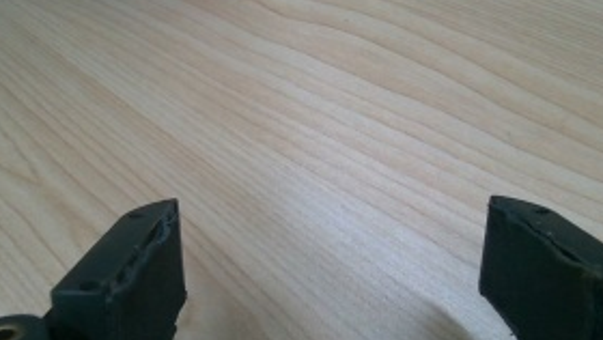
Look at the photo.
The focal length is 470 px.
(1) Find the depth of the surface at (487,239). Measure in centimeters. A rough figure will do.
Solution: Looks like 9 centimeters.
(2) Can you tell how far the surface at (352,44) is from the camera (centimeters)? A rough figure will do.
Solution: Maybe 18 centimeters.
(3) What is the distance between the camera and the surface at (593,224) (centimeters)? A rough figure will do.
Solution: The surface at (593,224) sits about 13 centimeters away.
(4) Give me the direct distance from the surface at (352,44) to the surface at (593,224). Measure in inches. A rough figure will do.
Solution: Best guess: 4 inches.
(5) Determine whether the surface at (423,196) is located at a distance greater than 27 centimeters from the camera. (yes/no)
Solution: no
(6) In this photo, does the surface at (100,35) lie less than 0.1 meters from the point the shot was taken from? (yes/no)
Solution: no
